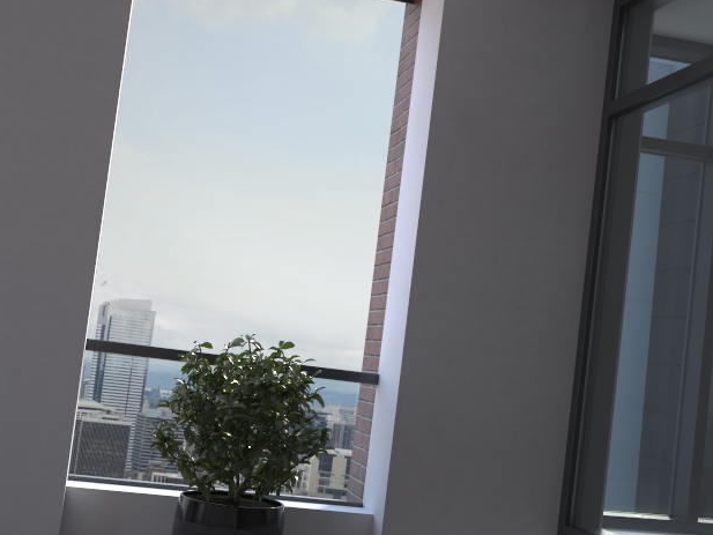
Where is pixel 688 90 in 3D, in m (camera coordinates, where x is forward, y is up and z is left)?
(3.99, 0.67, -1.27)

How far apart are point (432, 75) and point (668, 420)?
69.1 inches

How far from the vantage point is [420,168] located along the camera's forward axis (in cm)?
446

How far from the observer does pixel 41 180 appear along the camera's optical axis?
13.1 ft

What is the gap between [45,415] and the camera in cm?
395

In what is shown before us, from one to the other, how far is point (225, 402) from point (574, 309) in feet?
5.51

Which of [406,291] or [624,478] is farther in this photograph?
[406,291]

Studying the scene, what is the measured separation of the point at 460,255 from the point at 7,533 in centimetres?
215

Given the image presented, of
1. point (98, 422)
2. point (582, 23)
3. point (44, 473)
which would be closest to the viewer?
point (44, 473)

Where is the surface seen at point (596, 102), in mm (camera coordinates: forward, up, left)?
(4615, 732, -1067)

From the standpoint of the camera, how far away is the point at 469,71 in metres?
4.48

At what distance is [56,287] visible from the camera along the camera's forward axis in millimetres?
3992

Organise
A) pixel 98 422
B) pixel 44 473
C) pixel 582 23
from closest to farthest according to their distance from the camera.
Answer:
pixel 44 473 < pixel 98 422 < pixel 582 23

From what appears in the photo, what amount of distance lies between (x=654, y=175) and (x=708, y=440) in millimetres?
1144

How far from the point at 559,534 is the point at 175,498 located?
1653mm

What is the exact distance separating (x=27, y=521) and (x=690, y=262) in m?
2.69

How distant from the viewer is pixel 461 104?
4458 millimetres

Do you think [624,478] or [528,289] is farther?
[528,289]

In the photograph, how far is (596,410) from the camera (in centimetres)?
431

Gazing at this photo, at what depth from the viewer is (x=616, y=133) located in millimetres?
4509

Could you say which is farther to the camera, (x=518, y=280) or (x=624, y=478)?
(x=518, y=280)

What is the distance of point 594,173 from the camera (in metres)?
4.59

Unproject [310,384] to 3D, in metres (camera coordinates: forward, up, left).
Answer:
(4.56, -0.52, 0.21)
